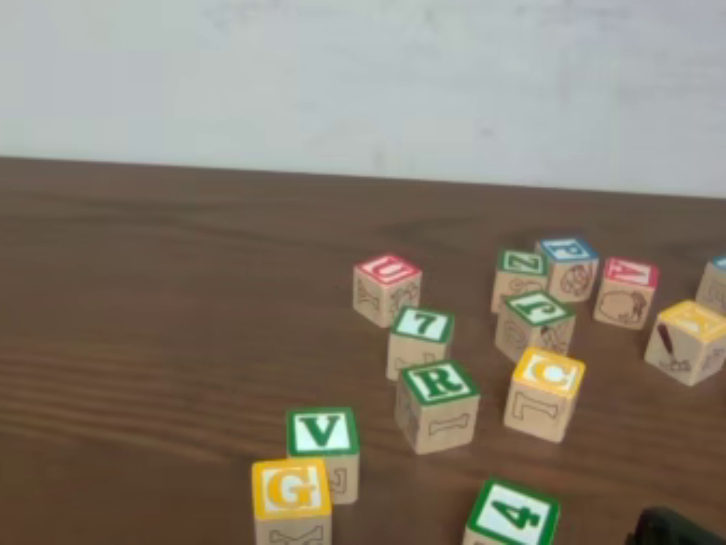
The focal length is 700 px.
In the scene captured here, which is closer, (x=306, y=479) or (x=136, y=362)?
(x=306, y=479)

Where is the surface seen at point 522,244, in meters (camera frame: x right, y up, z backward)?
(0.115, 0.020, -0.525)

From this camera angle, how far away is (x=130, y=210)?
0.554m

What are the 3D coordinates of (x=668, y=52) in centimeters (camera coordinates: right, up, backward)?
(23.1, 16.6, -55.7)

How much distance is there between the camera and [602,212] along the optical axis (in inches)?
22.76

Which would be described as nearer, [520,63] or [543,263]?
[543,263]

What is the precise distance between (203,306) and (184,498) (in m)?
0.158

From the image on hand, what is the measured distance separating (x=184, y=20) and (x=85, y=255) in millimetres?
220

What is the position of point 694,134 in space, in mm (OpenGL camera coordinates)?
(263, 110, -586)

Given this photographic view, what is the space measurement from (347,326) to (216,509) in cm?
15.4

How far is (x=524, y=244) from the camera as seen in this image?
525 millimetres

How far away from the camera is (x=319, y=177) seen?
2.034 feet

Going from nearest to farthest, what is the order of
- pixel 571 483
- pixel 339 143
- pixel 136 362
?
pixel 571 483 < pixel 136 362 < pixel 339 143

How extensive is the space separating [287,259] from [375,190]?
13.9cm

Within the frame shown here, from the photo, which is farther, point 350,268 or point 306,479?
point 350,268

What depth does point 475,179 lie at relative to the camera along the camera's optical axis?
0.621 m

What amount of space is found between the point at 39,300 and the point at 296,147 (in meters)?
0.270

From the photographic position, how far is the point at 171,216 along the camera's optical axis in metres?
0.548

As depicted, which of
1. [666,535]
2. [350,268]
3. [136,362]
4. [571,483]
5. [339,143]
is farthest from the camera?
[339,143]

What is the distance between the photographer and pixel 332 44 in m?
0.575

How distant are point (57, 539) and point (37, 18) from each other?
474mm

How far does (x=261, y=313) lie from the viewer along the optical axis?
0.433 meters

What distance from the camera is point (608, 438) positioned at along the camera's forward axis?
1.154ft
